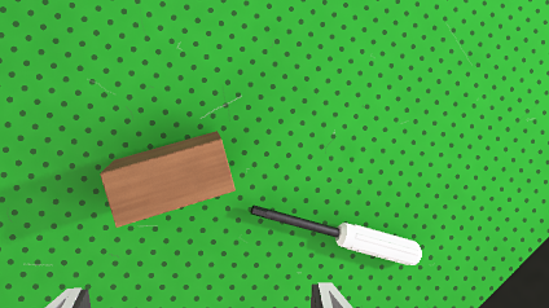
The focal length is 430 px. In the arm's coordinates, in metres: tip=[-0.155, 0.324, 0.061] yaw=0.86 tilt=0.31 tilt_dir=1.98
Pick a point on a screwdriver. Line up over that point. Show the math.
Screwdriver: pixel (354, 237)
Going straight down, the gripper lands at: (197, 186)
Error right in the image: about 0.107 m
Error up in the image: about -0.036 m
Image right, in the arm's axes = (cos(yaw), sin(yaw)) = (cos(0.86), sin(0.86)) = (0.652, 0.758)
Image up, in the arm's axes = (-sin(yaw), cos(yaw)) = (-0.758, 0.652)
Move = error right * image right + error up * image up = 0.107 * (0.652, 0.758) + (-0.036) * (-0.758, 0.652) = (0.097, 0.058) m
New position = tip + move = (-0.155, 0.324) + (0.097, 0.058) = (-0.058, 0.382) m
Length of the move = sqrt(0.097^2 + 0.058^2) = 0.113 m
Lined up before moving (within 0.02 m)? 0.113 >= 0.02, so no
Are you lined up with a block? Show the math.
Block: pixel (167, 179)
Going straight down, the gripper lands at: (197, 186)
Error right in the image: about -0.017 m
Error up in the image: about 0.015 m
Image right, in the arm's axes = (cos(yaw), sin(yaw)) = (cos(0.86), sin(0.86)) = (0.652, 0.758)
Image up, in the arm's axes = (-sin(yaw), cos(yaw)) = (-0.758, 0.652)
Move = error right * image right + error up * image up = -0.017 * (0.652, 0.758) + 0.015 * (-0.758, 0.652) = (-0.022, -0.003) m
New position = tip + move = (-0.155, 0.324) + (-0.022, -0.003) = (-0.177, 0.321) m
Length of the move = sqrt((-0.022)^2 + (-0.003)^2) = 0.022 m
Lined up (within 0.02 m)? 0.022 >= 0.02, so no
